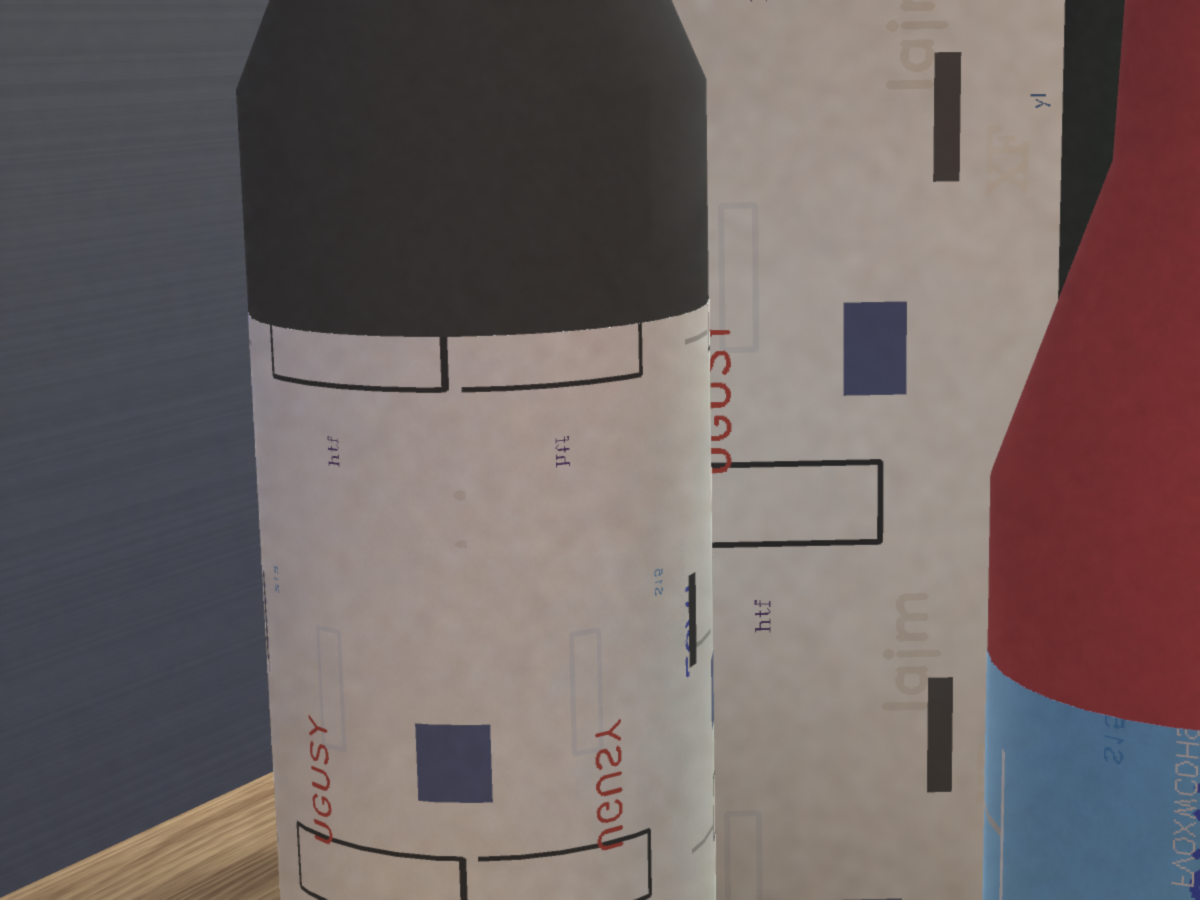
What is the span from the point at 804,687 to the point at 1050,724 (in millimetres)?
198

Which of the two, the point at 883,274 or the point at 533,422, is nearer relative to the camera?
the point at 533,422

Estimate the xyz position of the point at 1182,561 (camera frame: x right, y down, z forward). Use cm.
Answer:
(6.5, 1.2, 23.1)

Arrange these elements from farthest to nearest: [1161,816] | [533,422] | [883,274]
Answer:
[883,274]
[533,422]
[1161,816]

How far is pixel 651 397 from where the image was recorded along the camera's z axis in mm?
320

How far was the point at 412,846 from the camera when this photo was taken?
324mm

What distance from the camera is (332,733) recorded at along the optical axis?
327mm

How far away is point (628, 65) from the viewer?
0.310 metres

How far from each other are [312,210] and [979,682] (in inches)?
7.91

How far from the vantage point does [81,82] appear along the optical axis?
2.519 ft

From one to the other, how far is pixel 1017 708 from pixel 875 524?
0.606 ft

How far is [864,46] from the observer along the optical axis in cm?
41.6

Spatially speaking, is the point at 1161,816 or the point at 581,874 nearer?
the point at 1161,816

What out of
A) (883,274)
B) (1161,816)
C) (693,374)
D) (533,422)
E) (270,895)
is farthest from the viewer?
(270,895)

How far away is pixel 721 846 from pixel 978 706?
0.063 meters

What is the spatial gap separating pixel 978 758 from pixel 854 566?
5.1 centimetres

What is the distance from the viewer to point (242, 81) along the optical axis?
1.064 feet

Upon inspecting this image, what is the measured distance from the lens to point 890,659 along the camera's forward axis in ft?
1.449

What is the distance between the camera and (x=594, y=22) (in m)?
0.308

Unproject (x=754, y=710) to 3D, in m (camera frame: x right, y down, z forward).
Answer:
(0.033, 0.056, 0.444)

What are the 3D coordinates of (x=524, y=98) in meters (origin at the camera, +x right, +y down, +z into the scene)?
(-0.011, -0.051, 0.301)

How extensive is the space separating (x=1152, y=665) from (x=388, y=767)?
132 millimetres

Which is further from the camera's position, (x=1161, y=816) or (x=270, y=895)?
(x=270, y=895)
